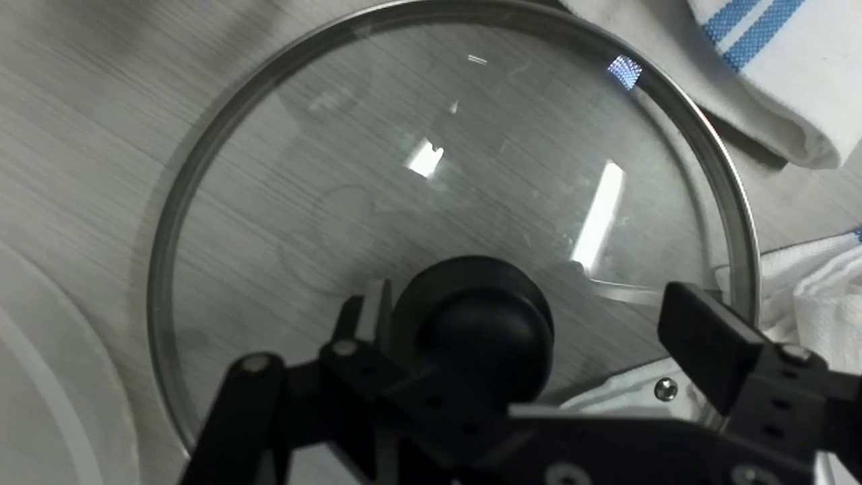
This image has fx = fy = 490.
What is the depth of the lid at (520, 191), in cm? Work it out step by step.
Real size ≈ 23.5 cm
Edge pixels: (156, 242), (730, 163)
Size in pixels = √((730 − 156)² + (242 − 163)²) = 579 px
Depth = focal length × real size ÷ size in pixels = 490 × 23.5 ÷ 579 = 19.9 cm
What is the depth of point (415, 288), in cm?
16.3
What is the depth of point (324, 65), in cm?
19.3
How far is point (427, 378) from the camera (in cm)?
9.8
